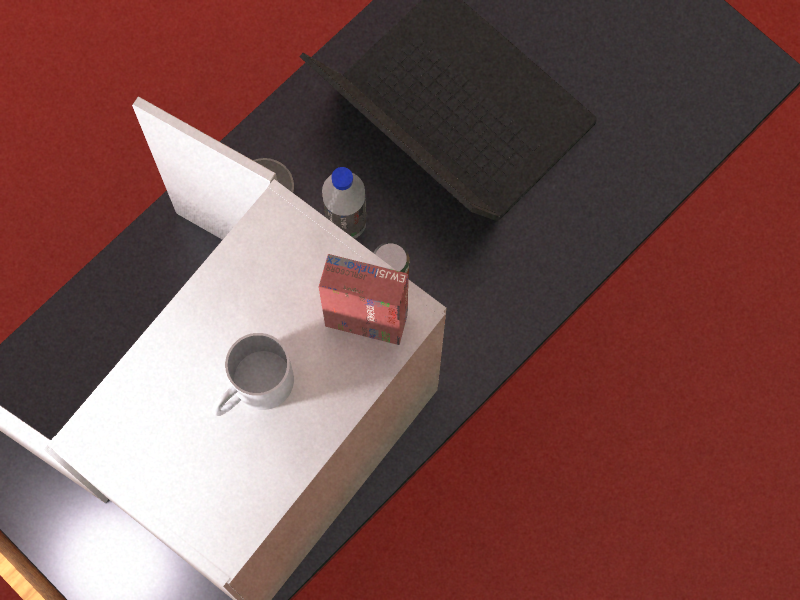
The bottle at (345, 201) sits 7.5 feet from the camera.
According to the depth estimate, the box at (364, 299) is 5.9 feet from the camera.
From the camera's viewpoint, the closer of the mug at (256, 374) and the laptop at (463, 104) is the mug.
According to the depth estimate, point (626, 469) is 10.7 feet from the camera.
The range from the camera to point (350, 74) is 8.2 feet.
